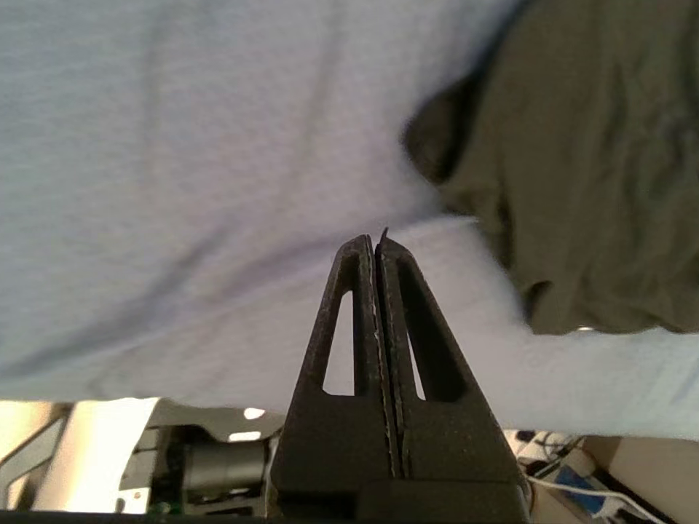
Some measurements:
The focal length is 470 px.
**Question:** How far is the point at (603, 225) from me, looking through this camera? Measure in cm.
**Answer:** 29.2 centimetres

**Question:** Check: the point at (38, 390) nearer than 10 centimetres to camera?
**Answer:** no

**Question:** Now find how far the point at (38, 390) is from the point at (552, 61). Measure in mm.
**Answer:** 306 millimetres

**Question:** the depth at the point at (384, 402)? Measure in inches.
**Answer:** 3.2 inches

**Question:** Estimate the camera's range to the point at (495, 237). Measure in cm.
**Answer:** 26.3 centimetres

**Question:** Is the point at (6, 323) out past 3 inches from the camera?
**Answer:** yes

